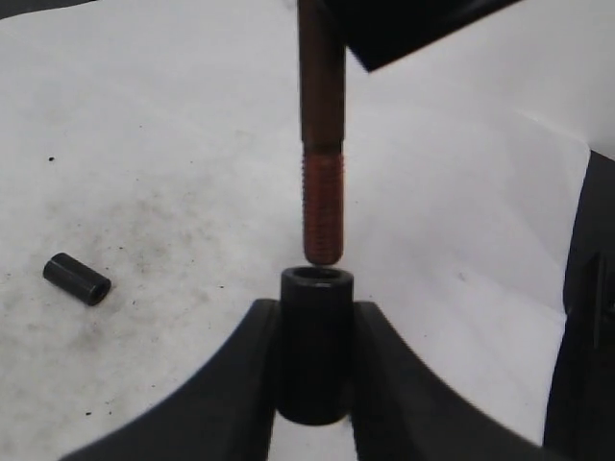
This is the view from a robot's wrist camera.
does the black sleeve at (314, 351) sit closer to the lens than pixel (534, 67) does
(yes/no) yes
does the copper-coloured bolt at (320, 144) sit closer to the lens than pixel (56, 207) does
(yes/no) yes
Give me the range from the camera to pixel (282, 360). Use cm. It's about 11.0 centimetres away.
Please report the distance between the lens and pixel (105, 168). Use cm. I'd say 36.4 centimetres.
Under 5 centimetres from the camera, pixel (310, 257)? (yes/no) no
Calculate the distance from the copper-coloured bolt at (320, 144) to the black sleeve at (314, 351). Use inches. Best guess: 1.8 inches.
